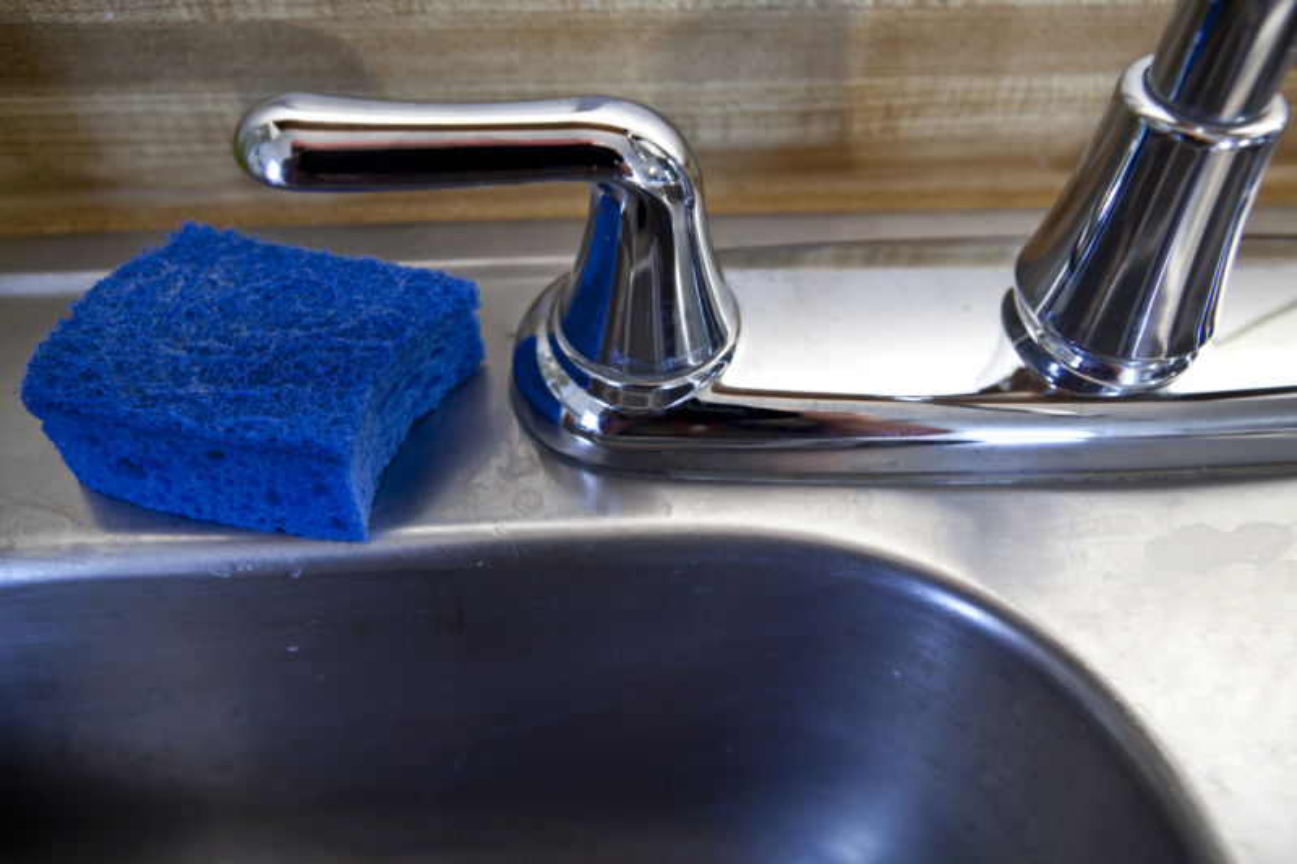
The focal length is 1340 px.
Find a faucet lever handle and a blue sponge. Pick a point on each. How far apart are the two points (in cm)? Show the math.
Faucet lever handle: pixel (623, 253), depth ≈ 32.0 cm
Blue sponge: pixel (250, 378), depth ≈ 32.4 cm
Gap in the image plane ≈ 9.5 cm
Depth gap = 32.4 - 32.0 = 0.4 cm
Total distance = √(gap in the image plane² + depth gap²) = √(9.5² + 0.4²) = 9.5 cm
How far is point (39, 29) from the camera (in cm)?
37.9
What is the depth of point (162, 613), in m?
0.334
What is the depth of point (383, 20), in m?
0.386
